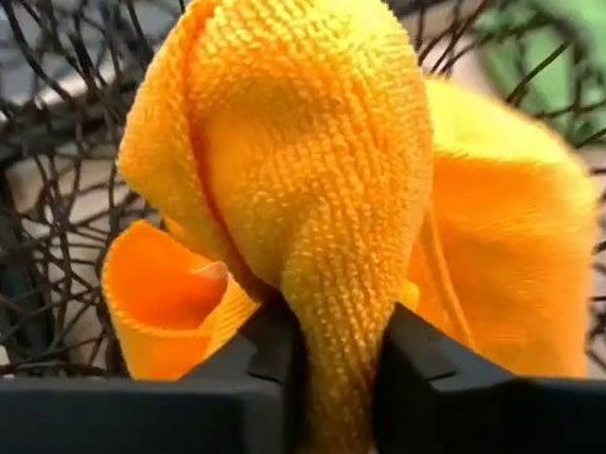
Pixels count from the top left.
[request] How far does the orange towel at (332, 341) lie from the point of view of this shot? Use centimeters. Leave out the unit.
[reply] 7.8
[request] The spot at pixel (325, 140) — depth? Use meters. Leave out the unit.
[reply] 0.075
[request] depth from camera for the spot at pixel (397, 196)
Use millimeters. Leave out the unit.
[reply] 79
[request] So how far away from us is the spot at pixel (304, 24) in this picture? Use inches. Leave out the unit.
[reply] 2.9
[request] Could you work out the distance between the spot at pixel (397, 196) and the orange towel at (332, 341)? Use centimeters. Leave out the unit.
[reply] 3.0
